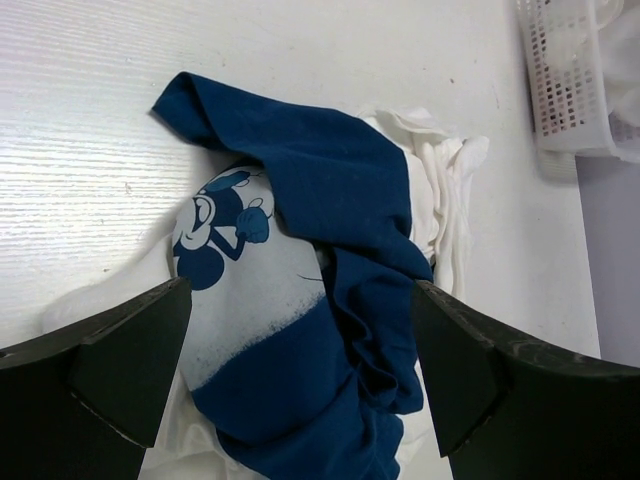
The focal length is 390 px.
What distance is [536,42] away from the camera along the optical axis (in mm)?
589

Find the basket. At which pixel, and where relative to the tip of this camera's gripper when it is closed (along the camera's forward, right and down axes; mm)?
[570,90], offset (397, 368, -232)

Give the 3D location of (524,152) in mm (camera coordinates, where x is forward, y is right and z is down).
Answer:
(584, 318, -137)

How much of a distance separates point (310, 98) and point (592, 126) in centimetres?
42.2

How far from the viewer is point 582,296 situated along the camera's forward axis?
68.2cm

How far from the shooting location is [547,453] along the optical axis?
0.212 ft

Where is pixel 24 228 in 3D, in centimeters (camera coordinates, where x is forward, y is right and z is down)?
(20.9, -15.5, -0.8)

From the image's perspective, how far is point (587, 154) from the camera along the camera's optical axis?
641mm

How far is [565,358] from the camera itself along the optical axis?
0.244ft

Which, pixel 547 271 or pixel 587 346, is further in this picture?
pixel 587 346

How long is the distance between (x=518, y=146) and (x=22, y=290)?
611 mm

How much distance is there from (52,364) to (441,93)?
0.481 meters

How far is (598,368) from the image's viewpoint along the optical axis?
0.066 meters

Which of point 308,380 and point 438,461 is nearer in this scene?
point 308,380

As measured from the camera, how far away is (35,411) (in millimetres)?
68

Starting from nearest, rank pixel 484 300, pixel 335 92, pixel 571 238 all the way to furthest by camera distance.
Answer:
1. pixel 335 92
2. pixel 484 300
3. pixel 571 238

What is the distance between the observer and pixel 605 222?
72.2cm

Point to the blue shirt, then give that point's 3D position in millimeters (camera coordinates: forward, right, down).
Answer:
[341,199], at (246, 18, -28)

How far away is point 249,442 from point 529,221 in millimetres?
528
